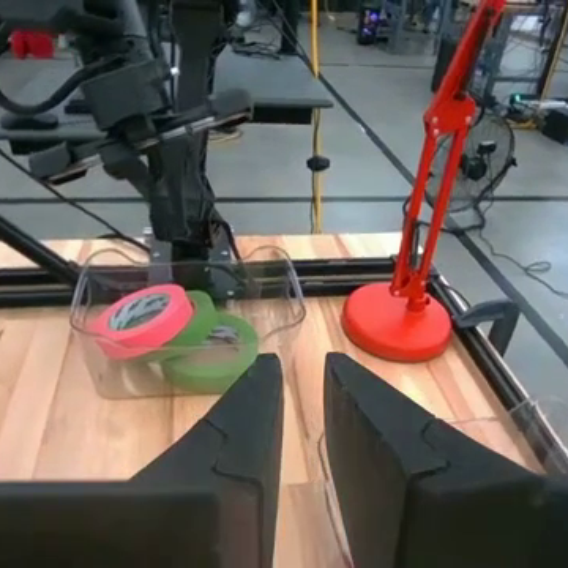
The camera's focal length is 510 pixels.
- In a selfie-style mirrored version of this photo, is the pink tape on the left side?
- no
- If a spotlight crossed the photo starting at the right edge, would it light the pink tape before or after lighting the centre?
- after
